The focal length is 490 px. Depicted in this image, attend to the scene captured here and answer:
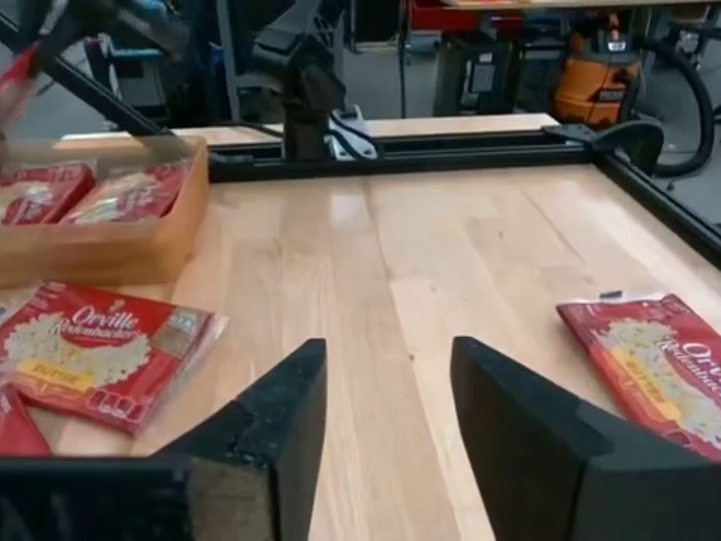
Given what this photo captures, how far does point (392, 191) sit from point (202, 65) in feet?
7.739

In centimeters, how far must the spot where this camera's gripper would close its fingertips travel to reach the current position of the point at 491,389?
3.0

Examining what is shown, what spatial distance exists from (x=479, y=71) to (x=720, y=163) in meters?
1.356

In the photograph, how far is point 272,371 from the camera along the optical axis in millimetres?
85

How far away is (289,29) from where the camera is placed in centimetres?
51.5

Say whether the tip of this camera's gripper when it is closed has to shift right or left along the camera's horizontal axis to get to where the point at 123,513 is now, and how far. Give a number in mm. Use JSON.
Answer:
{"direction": "left", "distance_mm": 24}

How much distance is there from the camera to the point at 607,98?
8.760ft

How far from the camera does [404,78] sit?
3401mm

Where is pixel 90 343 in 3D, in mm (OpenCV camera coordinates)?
(-195, 53, 342)

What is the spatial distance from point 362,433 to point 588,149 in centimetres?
48.8

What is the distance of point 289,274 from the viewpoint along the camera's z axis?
0.432 metres

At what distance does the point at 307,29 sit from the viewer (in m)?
0.509

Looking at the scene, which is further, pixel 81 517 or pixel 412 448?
pixel 412 448

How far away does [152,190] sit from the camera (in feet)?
1.507

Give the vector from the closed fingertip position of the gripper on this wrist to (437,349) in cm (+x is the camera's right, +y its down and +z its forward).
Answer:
(5.0, 3.9, 25.3)

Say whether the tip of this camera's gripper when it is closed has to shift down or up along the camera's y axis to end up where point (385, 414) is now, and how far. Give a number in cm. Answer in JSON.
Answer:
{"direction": "down", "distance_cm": 7.4}

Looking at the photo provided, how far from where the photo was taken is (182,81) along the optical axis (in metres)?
2.489

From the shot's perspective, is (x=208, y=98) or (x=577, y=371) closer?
(x=577, y=371)

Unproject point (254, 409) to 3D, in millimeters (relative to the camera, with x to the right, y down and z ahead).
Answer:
(-15, 20, 70)

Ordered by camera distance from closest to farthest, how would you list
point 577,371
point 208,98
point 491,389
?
point 491,389 < point 577,371 < point 208,98

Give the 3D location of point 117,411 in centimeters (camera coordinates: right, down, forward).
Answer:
(-15.4, 8.9, 30.1)

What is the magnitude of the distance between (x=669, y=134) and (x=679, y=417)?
124.95 inches

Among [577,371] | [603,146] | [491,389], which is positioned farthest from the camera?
[603,146]

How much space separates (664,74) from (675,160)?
795 mm

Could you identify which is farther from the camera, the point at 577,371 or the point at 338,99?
the point at 338,99

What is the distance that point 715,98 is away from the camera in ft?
10.051

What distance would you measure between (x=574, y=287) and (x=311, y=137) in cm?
32.7
